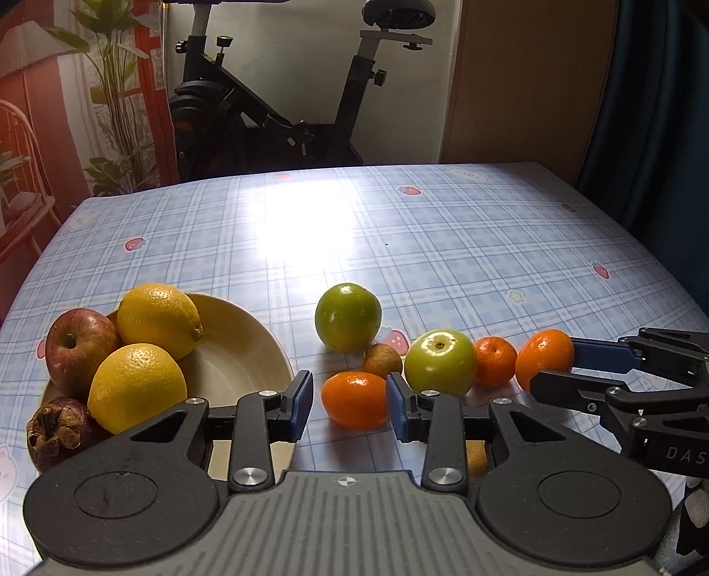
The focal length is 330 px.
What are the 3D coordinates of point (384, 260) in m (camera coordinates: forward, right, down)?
(0.312, 0.034, -0.037)

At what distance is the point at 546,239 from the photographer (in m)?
0.357

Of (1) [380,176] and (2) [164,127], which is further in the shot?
(2) [164,127]

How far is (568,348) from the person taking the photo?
0.161 m

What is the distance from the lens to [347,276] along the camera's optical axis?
0.293m

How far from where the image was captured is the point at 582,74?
15.99 inches

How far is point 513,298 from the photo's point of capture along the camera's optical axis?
283 mm

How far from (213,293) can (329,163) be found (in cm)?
84.7

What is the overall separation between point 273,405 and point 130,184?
1.007 meters

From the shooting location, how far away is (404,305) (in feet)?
0.890

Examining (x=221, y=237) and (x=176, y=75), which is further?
(x=176, y=75)

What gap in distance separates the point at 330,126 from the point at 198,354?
0.902m

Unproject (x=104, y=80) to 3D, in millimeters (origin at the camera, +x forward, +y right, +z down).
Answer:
(551, -651, -584)

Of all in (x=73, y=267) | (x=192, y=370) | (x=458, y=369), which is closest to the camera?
(x=458, y=369)

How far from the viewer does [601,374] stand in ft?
0.709

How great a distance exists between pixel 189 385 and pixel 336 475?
181mm

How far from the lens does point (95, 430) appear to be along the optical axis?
0.134 metres

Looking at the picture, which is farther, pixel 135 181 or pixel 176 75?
pixel 176 75

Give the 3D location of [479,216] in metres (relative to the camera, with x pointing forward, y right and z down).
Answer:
(0.381, 0.162, -0.103)

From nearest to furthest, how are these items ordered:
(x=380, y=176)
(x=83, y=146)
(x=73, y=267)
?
(x=73, y=267) < (x=380, y=176) < (x=83, y=146)

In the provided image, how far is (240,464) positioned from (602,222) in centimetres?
57.8

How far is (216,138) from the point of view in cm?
99.0

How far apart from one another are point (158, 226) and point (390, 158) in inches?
43.53
